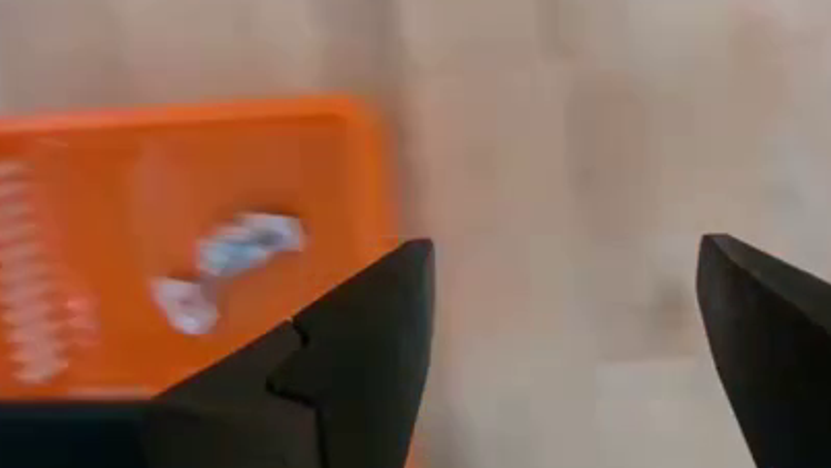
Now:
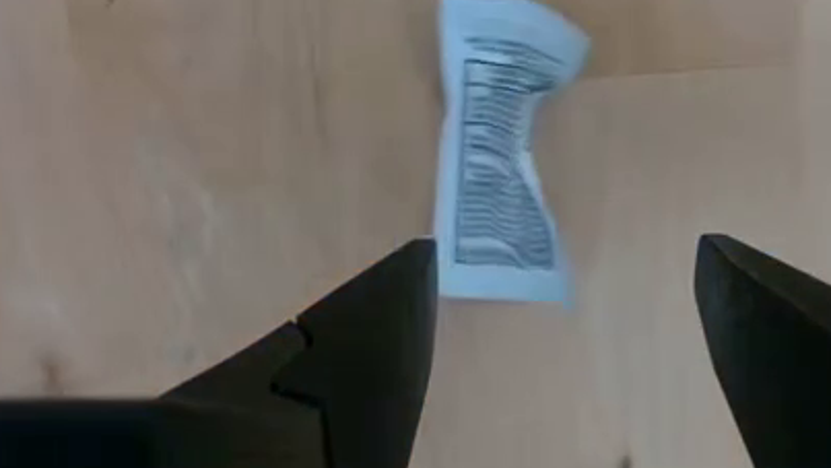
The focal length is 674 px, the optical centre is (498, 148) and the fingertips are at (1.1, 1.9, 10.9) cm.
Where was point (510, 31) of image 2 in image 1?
out of view
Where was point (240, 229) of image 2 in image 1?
[830, 185]
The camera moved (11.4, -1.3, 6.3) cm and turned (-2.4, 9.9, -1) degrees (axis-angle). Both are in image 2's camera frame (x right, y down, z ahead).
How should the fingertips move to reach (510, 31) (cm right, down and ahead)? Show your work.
Same point in image 1: out of view, so can't triangulate
Depth ≈ 13.0 cm
Right of the camera = (x - centre x) × depth / focal length = (510 - 498) × 13.0 / 674 = 0.2 cm
Down from the camera = (y - centre y) × depth / focal length = (31 - 148) × 13.0 / 674 = -2.3 cm
Offset = (right, down, depth) - fingertips = (0.2, -2.3, 13.0) - (1.1, 1.9, 10.9) = (-0.9, -4.2, 2.1) cm
Between the fingers? no
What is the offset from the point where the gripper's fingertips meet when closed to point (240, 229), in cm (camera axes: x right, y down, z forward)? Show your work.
Same point in image 1: (830, 185)
Lens distortion: small
Without the rotation = (830, 185) rotated by (2.4, -9.9, 1) degrees = (695, 160)
Shift in x = 695 - 240 = 455 px
Pixels from centre = 695 - 498 = 197 px
Depth = (focal length × move right - pixels from centre × move ahead) / shift = (674 × 11.4 - 197 × 6.3) / 455 = (7683.6 - 1241.1) / 455 = 6442.5 / 455 = 14.2 cm
Right of the camera = (x - centre x) × depth / focal length = (240 - 498) × 14.2 / 674 = -5.4 cm
Down from the camera = (y - centre y) × depth / focal length = (229 - 148) × 14.2 / 674 = 1.7 cm
Offset = (right, down, depth) - fingertips = (-5.4, 1.7, 14.2) - (1.1, 1.9, 10.9) = (-6.5, -0.2, 3.3) cm
Between the fingers? no
